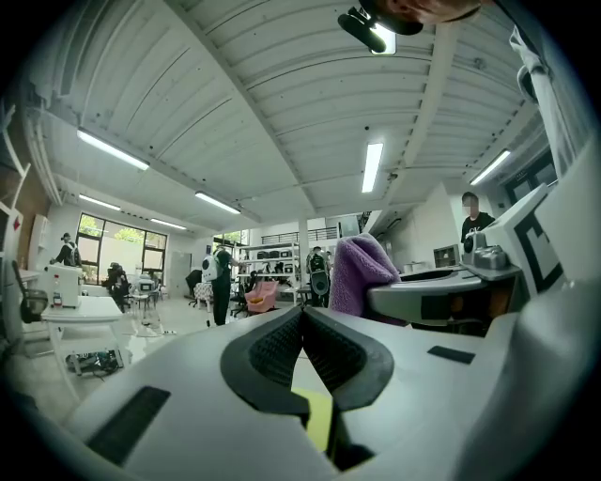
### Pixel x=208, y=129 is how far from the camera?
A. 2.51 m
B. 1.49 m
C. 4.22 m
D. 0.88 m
B

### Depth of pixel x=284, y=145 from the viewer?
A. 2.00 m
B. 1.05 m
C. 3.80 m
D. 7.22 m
A

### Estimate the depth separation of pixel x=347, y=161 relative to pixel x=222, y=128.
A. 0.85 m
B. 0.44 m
A

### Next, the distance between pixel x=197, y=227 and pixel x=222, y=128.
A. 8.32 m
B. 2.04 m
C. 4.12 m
C

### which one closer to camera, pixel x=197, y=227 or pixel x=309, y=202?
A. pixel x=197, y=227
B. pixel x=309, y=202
B

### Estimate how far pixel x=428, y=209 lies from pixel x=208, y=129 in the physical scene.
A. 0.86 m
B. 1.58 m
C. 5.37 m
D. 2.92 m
C

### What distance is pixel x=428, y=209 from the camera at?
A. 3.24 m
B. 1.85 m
A

